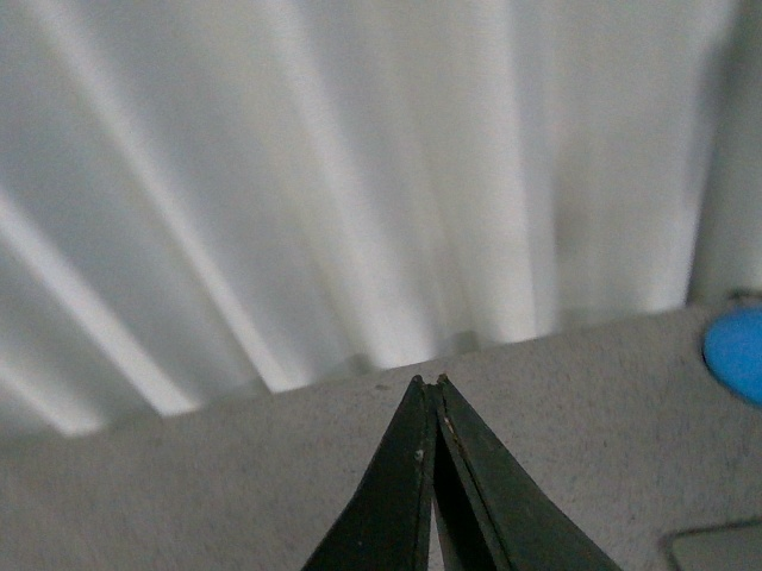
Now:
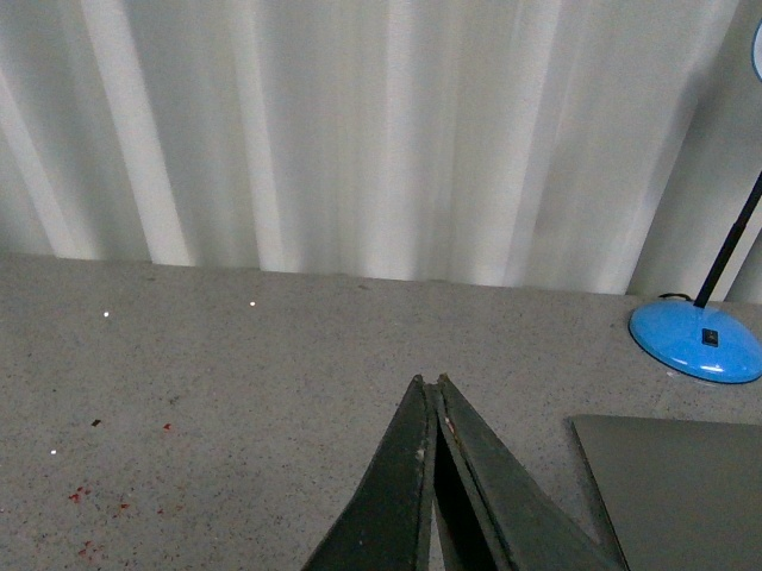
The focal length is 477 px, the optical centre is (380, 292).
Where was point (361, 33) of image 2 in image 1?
[280, 133]
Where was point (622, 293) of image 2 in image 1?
[681, 306]
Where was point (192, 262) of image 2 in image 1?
[198, 408]
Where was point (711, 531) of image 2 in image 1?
out of view
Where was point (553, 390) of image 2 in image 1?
[634, 494]
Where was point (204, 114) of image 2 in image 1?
[148, 262]
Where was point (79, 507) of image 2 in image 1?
out of view
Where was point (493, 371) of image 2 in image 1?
[554, 481]
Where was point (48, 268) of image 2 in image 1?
[56, 454]
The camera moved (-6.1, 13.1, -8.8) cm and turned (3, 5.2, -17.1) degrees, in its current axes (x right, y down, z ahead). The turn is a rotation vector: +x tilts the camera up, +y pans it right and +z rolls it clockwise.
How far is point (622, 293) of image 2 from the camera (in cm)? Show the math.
Match in image 1: (681, 306)
Lens distortion: small
Corrected for the turn = (681, 306) rotated by (-3, -5.2, 17.1) degrees = (606, 407)
Shift in y = 407 - 293 = 114 px
Pixels from centre = 407 - 292 = 115 px
Depth = (focal length × move down - pixels from centre × move ahead) / shift = (477 × 13.1 - 115 × (-8.8)) / 114 = (6248.7 - (-1012)) / 114 = 7260.7 / 114 = 63.7 cm
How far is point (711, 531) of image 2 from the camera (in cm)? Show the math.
Match in image 1: out of view, so can't triangulate
Depth ≈ 34.0 cm
